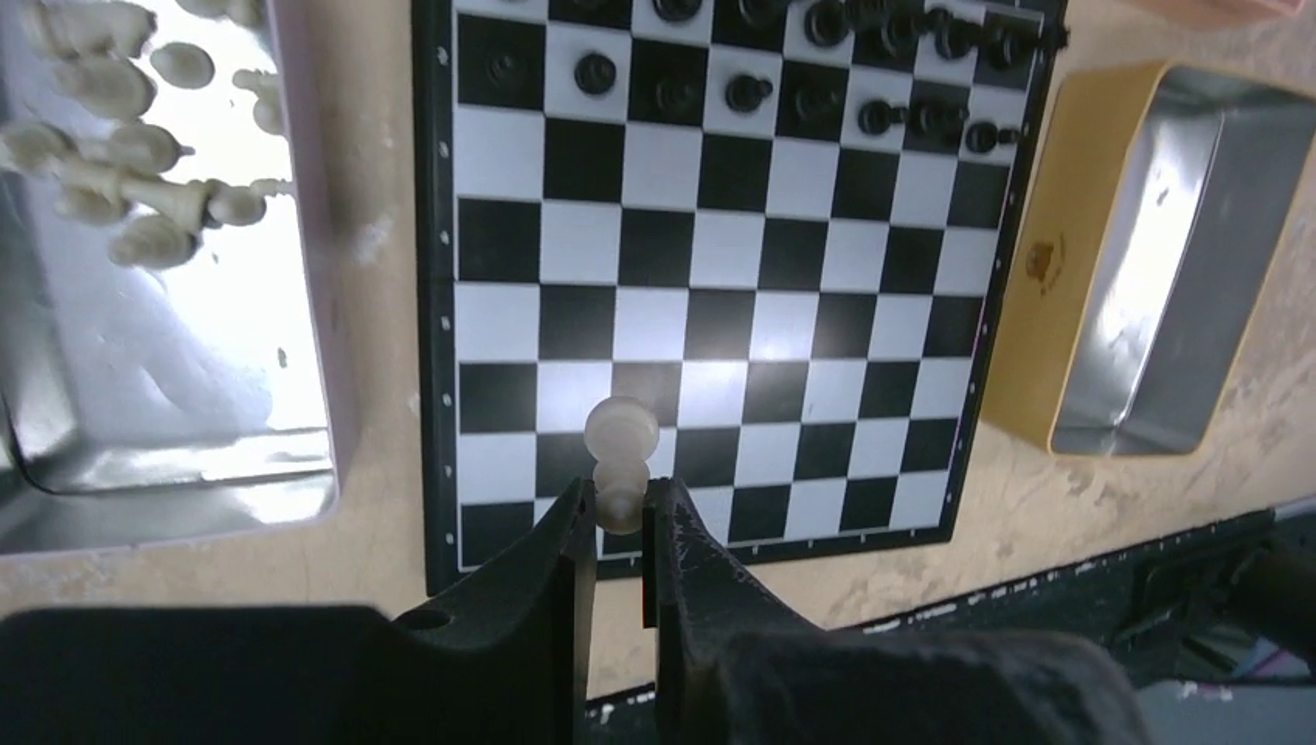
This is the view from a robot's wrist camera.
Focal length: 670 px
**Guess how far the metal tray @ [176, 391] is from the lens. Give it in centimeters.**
25.2 cm

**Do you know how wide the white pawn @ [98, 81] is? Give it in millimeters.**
18 mm

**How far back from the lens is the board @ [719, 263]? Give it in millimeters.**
286 mm

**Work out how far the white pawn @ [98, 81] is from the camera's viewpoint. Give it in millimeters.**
210 mm

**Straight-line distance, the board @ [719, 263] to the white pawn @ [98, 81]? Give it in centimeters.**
22.1 cm

